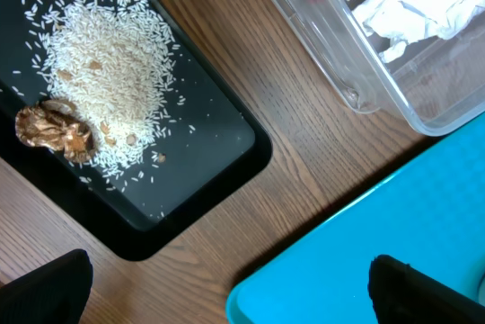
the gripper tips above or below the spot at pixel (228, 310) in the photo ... above
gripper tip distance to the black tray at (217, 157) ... 20.5 centimeters
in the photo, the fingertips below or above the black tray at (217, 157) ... below
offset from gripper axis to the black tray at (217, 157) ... left: 1.5 centimeters and down: 5.2 centimeters
